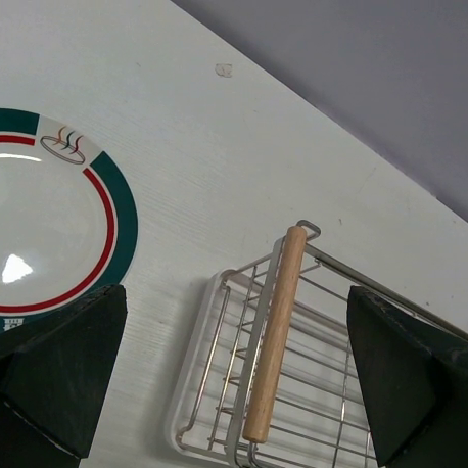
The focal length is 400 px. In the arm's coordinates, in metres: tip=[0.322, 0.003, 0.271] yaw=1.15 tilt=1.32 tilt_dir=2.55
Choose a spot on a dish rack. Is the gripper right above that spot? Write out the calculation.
Dish rack: at (269, 403)
Going straight down, the gripper lands at: (83, 361)
Gap right in the picture ≈ 0.073 m
Gap up in the picture ≈ -0.035 m
Picture right, in the arm's axes = (cos(yaw), sin(yaw)) = (cos(1.15), sin(1.15)) = (0.408, 0.913)
Picture up, in the arm's axes = (-sin(yaw), cos(yaw)) = (-0.913, 0.408)
Move = gap right × picture right + gap up × picture up = 0.073 × (0.408, 0.913) + (-0.035) × (-0.913, 0.408) = (0.062, 0.052) m
Target = tip + move = (0.322, 0.003) + (0.062, 0.052) = (0.384, 0.055) m
Length of the move = √(0.062² + 0.052²) = 0.081 m
Lined up (within 0.02 m)? 0.081 ≥ 0.02, so no
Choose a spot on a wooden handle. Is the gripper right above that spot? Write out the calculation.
Wooden handle: at (267, 378)
Going straight down, the gripper lands at: (83, 361)
Gap right in the picture ≈ 0.071 m
Gap up in the picture ≈ -0.022 m
Picture right, in the arm's axes = (cos(yaw), sin(yaw)) = (cos(1.15), sin(1.15)) = (0.408, 0.913)
Picture up, in the arm's axes = (-sin(yaw), cos(yaw)) = (-0.913, 0.408)
Move = gap right × picture right + gap up × picture up = 0.071 × (0.408, 0.913) + (-0.022) × (-0.913, 0.408) = (0.049, 0.056) m
Target = tip + move = (0.322, 0.003) + (0.049, 0.056) = (0.371, 0.059) m
Length of the move = √(0.049² + 0.056²) = 0.074 m
Lined up (within 0.02 m)? 0.074 ≥ 0.02, so no
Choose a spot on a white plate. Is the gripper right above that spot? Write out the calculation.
White plate: at (35, 220)
Going straight down, the gripper lands at: (83, 361)
Gap right in the picture ≈ -0.062 m
Gap up in the picture ≈ 0.116 m
Picture right, in the arm's axes = (cos(yaw), sin(yaw)) = (cos(1.15), sin(1.15)) = (0.408, 0.913)
Picture up, in the arm's axes = (-sin(yaw), cos(yaw)) = (-0.913, 0.408)
Move = gap right × picture right + gap up × picture up = -0.062 × (0.408, 0.913) + 0.116 × (-0.913, 0.408) = (-0.131, -0.009) m
Target = tip + move = (0.322, 0.003) + (-0.131, -0.009) = (0.191, -0.006) m
Length of the move = √((-0.131)² + (-0.009)²) = 0.131 m
Lined up (within 0.02 m)? 0.131 ≥ 0.02, so no
